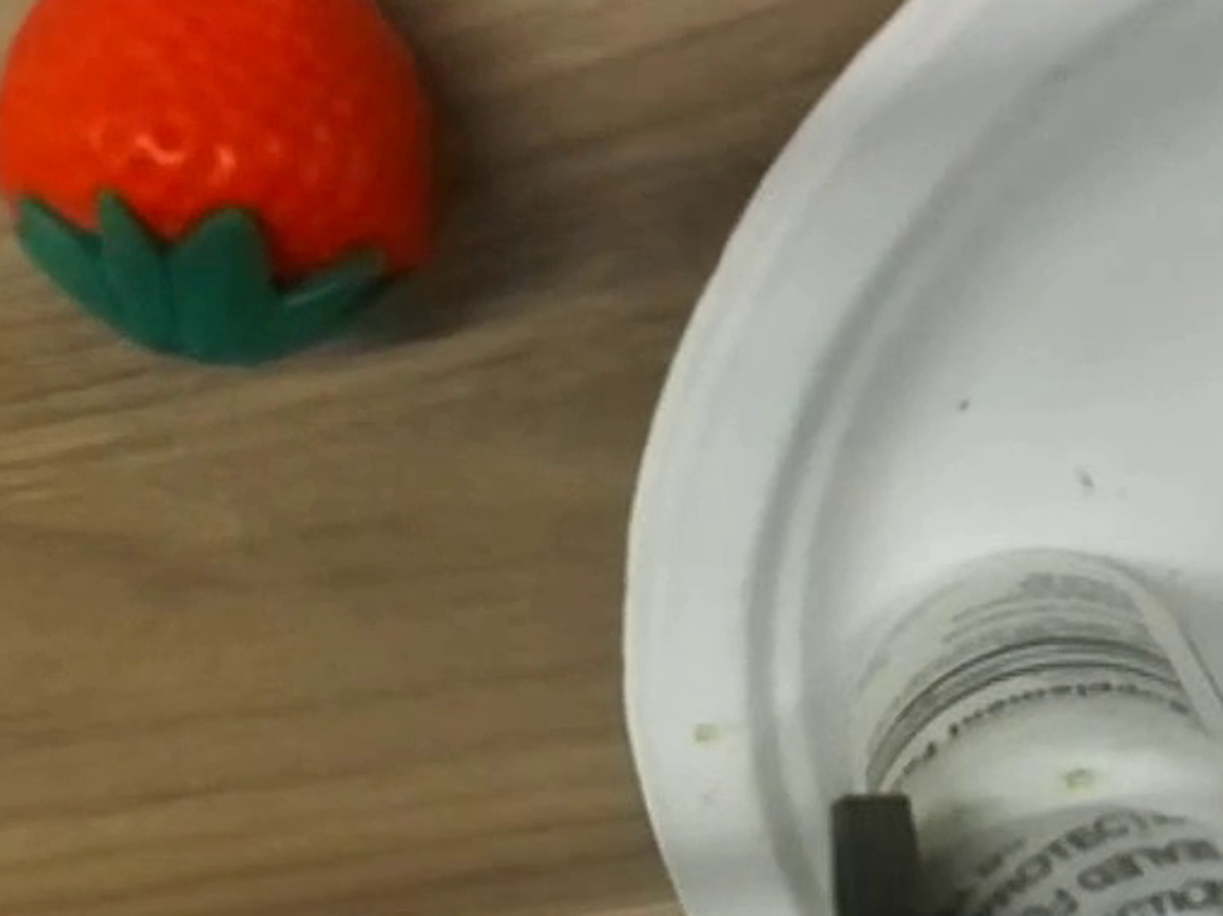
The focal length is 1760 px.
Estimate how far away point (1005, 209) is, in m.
0.19
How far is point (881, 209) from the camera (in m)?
0.18
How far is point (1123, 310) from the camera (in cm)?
20.6
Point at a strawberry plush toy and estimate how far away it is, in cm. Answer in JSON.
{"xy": [207, 128], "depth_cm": 16.2}
